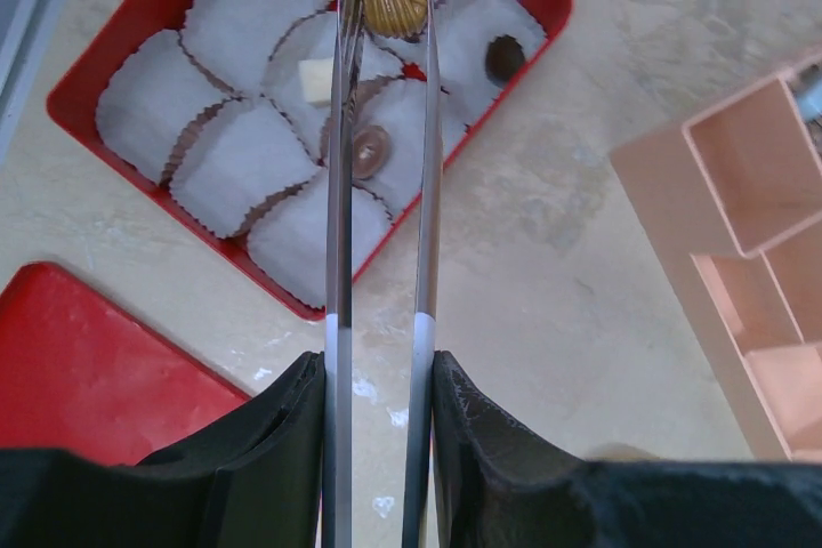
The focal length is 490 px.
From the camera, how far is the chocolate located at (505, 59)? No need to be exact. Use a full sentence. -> The chocolate located at (505, 59) is at a depth of 32 cm.
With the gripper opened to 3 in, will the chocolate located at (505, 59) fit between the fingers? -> Yes
